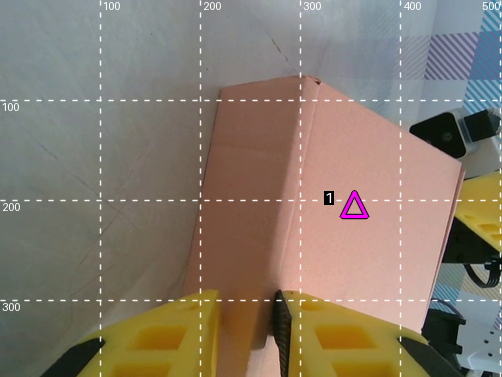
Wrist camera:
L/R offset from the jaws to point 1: Right: 3.9 centimetres
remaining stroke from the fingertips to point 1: 3.1 centimetres
